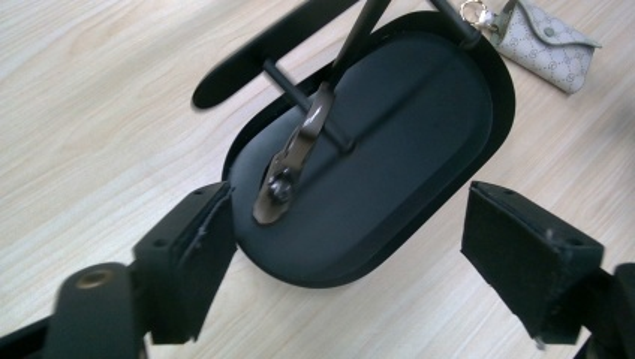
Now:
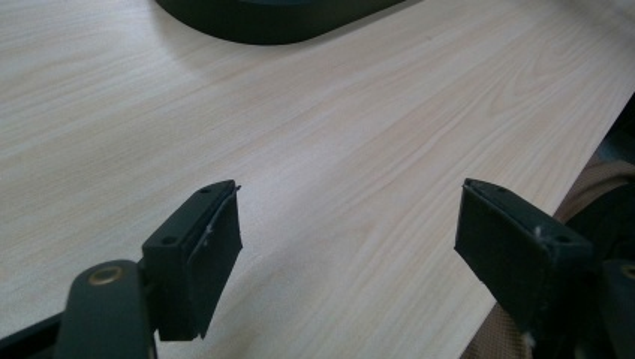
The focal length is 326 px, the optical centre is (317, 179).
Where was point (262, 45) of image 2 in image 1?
[329, 280]
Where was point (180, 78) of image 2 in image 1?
[272, 331]
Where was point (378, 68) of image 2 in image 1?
[420, 282]
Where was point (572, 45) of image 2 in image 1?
[607, 200]
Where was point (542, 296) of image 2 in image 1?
on the gripper
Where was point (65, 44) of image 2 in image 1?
hidden
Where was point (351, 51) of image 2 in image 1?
[399, 268]
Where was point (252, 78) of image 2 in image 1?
[323, 319]
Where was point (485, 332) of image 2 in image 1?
out of view
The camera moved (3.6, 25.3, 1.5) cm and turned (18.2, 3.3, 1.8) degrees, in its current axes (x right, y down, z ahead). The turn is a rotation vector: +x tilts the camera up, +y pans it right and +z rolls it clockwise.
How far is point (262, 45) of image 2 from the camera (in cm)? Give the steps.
Same point in image 1: (329, 280)
Lens distortion: small
With the camera's turn undone = (329, 280) rotated by (-18.2, -3.3, -1.8) degrees = (316, 410)
Parallax in y = 410 - 45 = 365 px
Pixels from centre = 410 - 179 = 231 px
Depth = (focal length * move down - pixels from centre * move ahead) / parallax = (326 * 25.3 - 231 * 1.5) / 365 = (8247.8 - 346.5) / 365 = 7901.3 / 365 = 21.6 cm
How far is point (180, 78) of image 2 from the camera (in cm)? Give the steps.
Same point in image 1: (272, 331)
Lens distortion: small
With the camera's turn undone = (272, 331) rotated by (-18.2, -3.3, -1.8) degrees = (247, 490)
Parallax in y = 490 - 78 = 412 px
Pixels from centre = 490 - 179 = 311 px
Depth = (focal length * move down - pixels from centre * move ahead) / parallax = (326 * 25.3 - 311 * 1.5) / 412 = (8247.8 - 466.5) / 412 = 7781.3 / 412 = 18.9 cm
